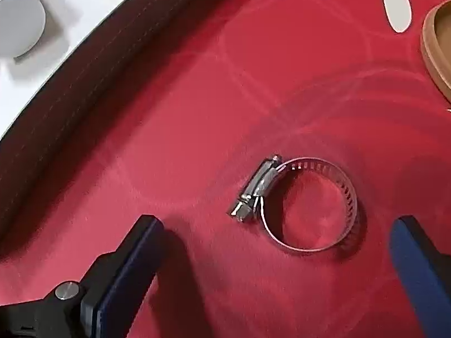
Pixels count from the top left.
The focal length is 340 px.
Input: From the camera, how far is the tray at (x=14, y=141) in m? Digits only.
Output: 0.099
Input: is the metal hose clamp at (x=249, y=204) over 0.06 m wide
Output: No
